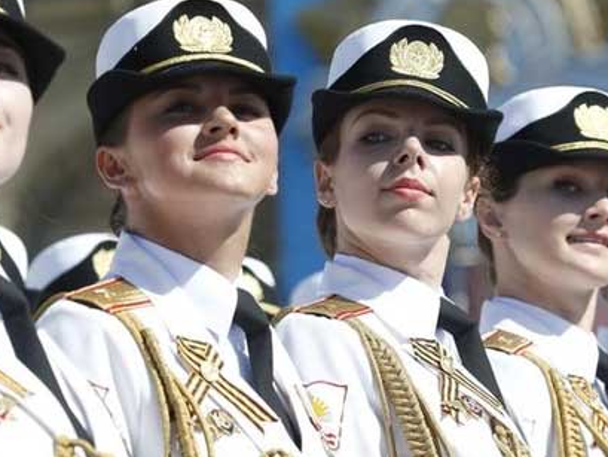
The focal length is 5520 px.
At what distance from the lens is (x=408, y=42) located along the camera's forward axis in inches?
433

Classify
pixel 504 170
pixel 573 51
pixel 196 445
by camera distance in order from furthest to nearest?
pixel 573 51, pixel 504 170, pixel 196 445

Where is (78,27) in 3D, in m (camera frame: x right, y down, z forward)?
(-2.28, -2.03, 55.80)

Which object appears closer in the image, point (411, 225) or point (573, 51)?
point (411, 225)

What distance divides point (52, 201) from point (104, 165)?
42757 mm

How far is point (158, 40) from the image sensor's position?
10.2 metres

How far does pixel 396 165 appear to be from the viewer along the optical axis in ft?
35.0

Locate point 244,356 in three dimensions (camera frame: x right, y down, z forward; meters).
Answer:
(-0.11, 0.24, 10.26)

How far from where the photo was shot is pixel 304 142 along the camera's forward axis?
33751 mm

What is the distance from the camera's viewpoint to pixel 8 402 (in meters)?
8.97

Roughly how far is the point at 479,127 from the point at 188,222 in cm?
94

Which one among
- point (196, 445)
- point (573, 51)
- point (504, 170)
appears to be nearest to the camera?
point (196, 445)

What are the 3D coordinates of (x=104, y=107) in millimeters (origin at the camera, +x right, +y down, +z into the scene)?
(-371, -224, 10295)

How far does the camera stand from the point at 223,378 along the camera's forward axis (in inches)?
391

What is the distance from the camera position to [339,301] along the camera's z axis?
1092 cm

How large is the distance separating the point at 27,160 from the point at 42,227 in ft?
14.2

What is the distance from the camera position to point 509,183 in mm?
12011

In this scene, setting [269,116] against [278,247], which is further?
[278,247]

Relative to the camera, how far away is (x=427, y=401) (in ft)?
34.2

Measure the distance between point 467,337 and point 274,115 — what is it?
3.01 ft

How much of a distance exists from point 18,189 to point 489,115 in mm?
42559

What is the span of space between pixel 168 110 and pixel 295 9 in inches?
988
